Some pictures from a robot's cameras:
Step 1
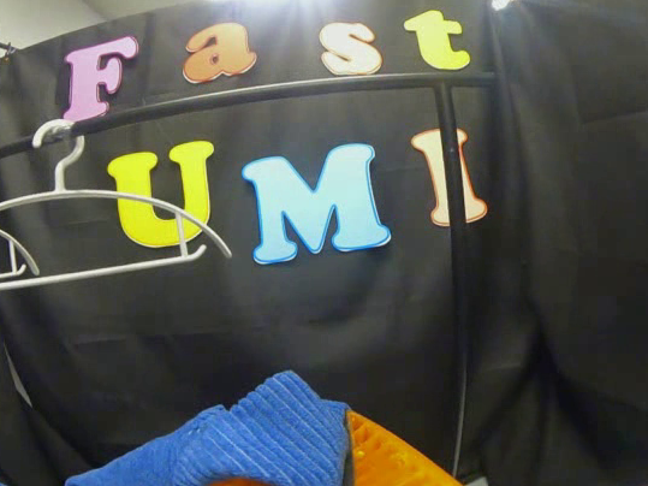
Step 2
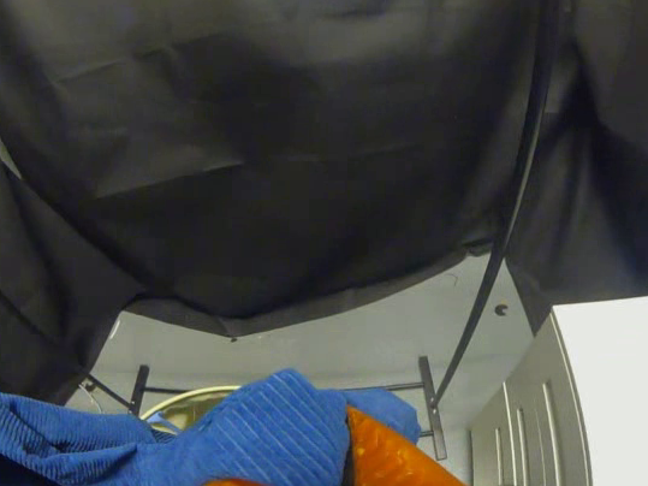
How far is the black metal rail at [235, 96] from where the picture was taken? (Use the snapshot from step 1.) About 36.5 cm
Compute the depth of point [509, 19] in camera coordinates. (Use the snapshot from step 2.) About 78.7 cm
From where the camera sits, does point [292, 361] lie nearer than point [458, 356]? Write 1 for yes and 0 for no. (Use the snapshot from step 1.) 0
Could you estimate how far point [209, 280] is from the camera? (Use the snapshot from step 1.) About 103.5 cm
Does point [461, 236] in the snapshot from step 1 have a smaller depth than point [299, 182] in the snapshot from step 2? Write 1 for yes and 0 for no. 1
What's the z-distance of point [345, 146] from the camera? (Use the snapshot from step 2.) About 99.5 cm
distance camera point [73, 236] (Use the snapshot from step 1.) About 100.9 cm
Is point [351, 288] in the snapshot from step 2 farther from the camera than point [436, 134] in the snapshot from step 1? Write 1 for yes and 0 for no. 1
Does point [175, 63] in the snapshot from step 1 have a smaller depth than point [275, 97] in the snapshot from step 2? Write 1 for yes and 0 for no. 0
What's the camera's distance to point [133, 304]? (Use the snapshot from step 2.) About 129.5 cm
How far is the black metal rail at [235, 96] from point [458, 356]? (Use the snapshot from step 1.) About 45.1 cm
